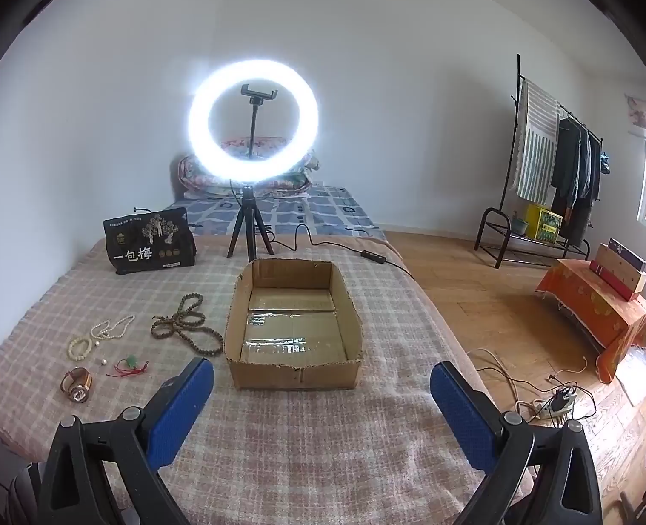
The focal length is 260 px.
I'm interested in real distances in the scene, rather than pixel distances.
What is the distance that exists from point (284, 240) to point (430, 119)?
1632 mm

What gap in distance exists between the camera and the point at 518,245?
1980 mm

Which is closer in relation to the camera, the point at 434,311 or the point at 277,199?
the point at 434,311

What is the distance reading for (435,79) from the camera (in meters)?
1.492

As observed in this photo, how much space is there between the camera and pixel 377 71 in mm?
1475

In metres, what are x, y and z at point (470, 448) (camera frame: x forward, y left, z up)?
(0.060, -0.050, -0.061)

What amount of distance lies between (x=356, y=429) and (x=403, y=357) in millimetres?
152

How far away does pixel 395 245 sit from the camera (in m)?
1.751

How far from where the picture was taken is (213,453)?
21.4cm

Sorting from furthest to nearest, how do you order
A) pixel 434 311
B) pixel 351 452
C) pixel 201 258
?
pixel 201 258 → pixel 434 311 → pixel 351 452

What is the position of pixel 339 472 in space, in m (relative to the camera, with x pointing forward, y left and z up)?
(0.211, -0.019, -0.220)

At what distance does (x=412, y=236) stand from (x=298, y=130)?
164.9cm

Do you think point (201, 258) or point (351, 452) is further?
point (201, 258)

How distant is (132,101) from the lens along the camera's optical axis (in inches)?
27.26

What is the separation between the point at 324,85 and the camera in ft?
4.983

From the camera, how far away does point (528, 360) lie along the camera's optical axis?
2.580 feet

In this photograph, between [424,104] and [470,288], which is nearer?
[470,288]

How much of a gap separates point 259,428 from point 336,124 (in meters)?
1.832

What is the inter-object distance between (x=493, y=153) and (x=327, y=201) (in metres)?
1.596

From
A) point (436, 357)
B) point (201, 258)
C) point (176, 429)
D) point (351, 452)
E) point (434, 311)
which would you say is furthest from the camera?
point (201, 258)

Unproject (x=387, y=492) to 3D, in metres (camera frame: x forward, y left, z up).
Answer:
(0.186, -0.069, -0.235)

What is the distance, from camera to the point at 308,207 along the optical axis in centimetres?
120.5

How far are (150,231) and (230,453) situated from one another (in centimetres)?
52.5
